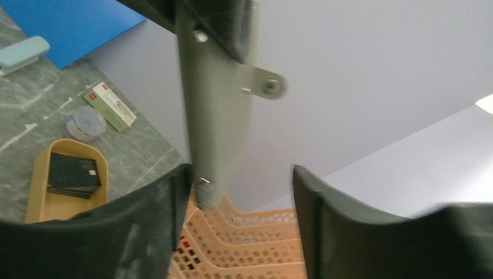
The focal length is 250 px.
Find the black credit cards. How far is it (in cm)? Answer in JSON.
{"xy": [72, 174], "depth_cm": 41.1}
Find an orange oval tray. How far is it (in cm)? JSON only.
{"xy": [38, 186], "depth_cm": 35.8}
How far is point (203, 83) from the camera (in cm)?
10.2
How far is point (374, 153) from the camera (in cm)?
84.2
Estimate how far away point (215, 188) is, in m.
0.13
